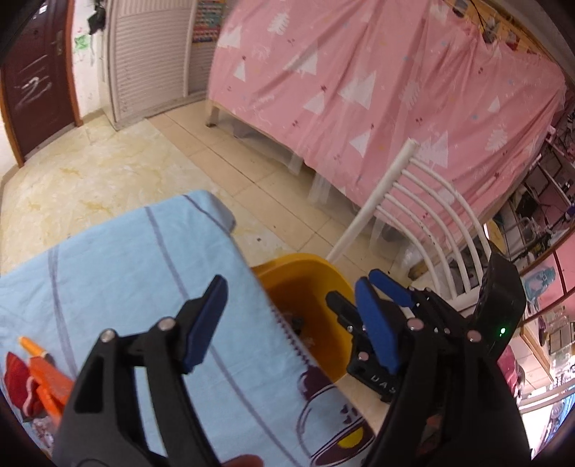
camera to the bin located at <316, 273> distance pls
[centimetres] Tell me briefly.

About 42.5cm.

Depth to the spot at pixel <240, 208>, please. [centimetres] Tell me briefly.

Estimated at 125.8cm.

Camera-wise, the spot at pixel <276, 195> or the spot at pixel <329, 410>, which is closer? Tell me briefly.

The spot at pixel <329, 410>, by the look of it.

